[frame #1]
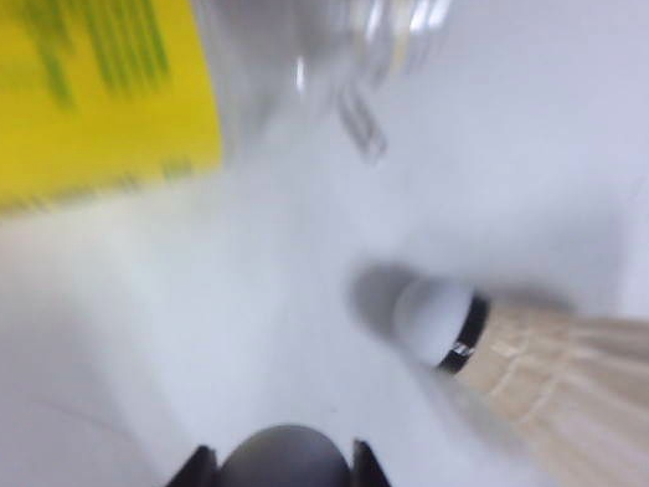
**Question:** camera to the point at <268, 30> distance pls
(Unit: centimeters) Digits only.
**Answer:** 17.6

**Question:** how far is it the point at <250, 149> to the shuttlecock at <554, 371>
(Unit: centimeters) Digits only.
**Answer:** 11.1

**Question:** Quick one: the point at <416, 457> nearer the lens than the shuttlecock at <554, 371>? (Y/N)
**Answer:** N

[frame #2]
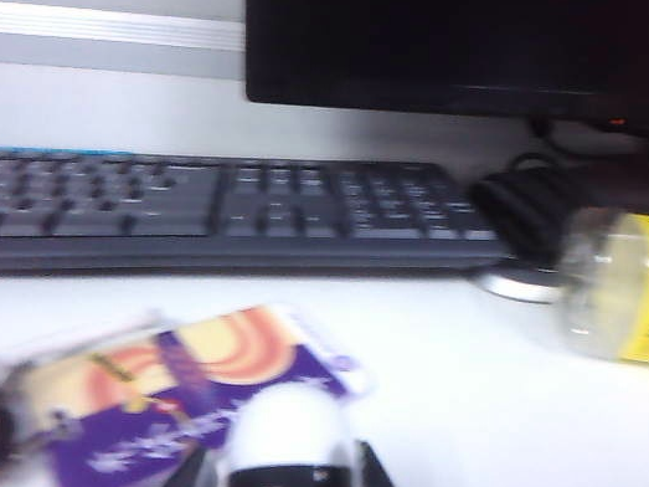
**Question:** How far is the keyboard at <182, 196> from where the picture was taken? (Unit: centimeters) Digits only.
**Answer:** 30.8

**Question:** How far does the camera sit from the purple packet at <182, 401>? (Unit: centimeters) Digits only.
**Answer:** 19.6

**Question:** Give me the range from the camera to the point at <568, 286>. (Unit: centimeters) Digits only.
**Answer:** 26.1

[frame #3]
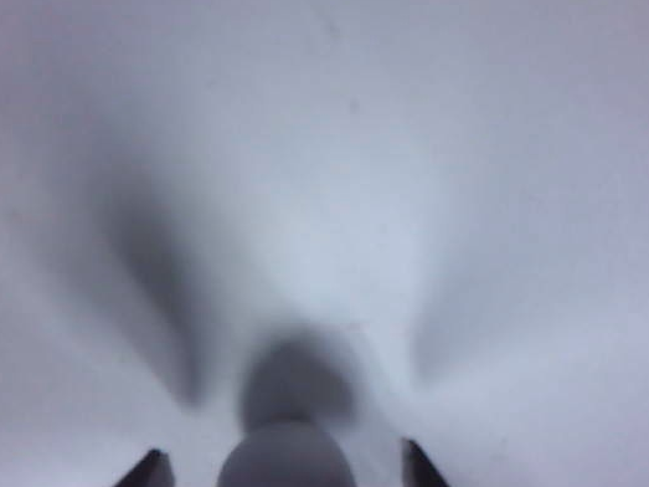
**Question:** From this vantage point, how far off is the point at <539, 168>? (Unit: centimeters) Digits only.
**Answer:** 10.0

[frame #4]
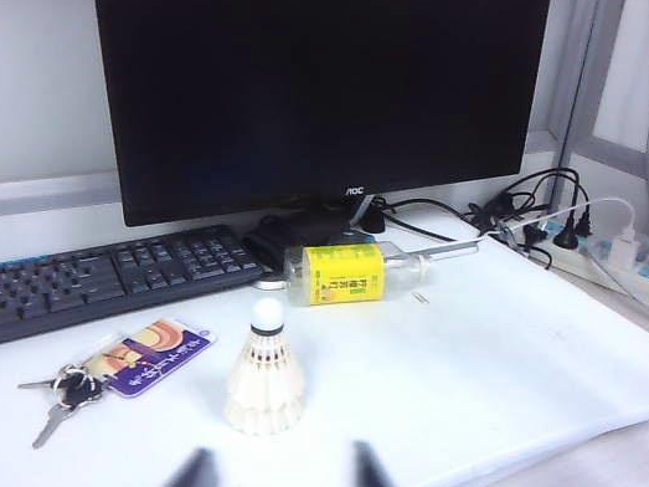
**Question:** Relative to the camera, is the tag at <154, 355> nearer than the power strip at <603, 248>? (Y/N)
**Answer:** Y

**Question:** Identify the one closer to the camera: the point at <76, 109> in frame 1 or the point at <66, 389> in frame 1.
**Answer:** point at <76, 109> in frame 1

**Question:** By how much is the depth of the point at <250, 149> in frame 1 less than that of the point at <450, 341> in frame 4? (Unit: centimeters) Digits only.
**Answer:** 40.8

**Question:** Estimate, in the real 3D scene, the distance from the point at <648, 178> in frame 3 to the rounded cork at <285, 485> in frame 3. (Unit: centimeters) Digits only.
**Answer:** 8.4

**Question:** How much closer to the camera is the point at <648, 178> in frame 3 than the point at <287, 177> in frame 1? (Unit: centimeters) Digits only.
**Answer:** 7.7

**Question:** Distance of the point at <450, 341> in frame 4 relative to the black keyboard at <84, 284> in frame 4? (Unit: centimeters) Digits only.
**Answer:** 38.9

